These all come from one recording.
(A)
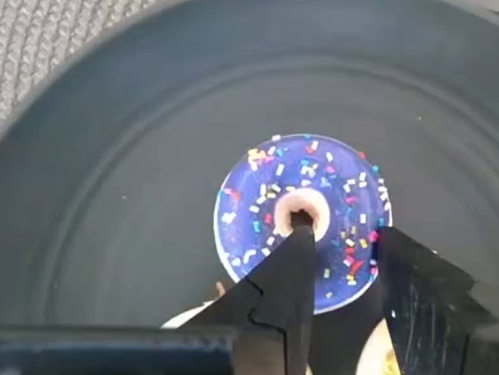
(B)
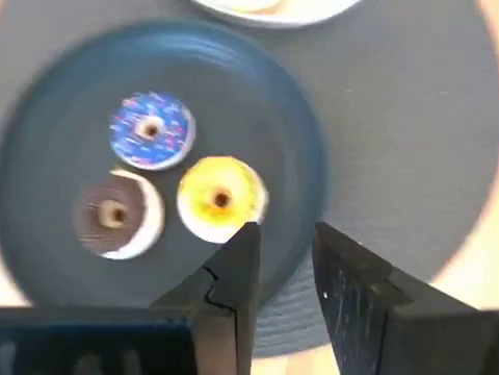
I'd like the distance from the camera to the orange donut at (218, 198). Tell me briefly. Somewhere near 7.5 inches.
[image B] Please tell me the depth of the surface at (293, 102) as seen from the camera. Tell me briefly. Roughly 8.0 inches from the viewpoint.
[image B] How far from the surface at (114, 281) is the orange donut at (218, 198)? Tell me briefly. ~3.0 inches
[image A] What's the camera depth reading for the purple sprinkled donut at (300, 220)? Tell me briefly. 4.3 inches from the camera.
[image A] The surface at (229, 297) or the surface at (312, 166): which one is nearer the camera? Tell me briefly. The closer one is the surface at (229, 297).
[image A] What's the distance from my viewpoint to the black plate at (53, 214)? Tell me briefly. It's about 4.9 inches away.
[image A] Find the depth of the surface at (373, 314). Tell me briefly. It's about 4.5 inches away.
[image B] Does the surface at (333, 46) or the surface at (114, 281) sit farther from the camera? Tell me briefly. The surface at (333, 46) is the more distant one.
